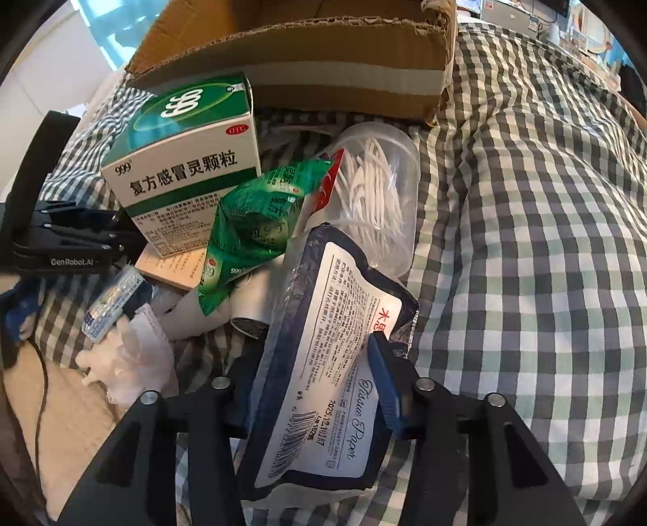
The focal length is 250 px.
The point at (398,213) lies at roughly 5 inches from the camera.
The picture puts the point at (260,308) at a depth of 4 inches.
The point at (157,270) sits 5 inches from the camera.
The 3D distance between the point at (278,443) and the point at (157,270) comes to 5 inches.
Looking through the camera, the point at (282,130) is about 7 inches away.
The distance from the point at (175,240) to the point at (261,382) is 4 inches.
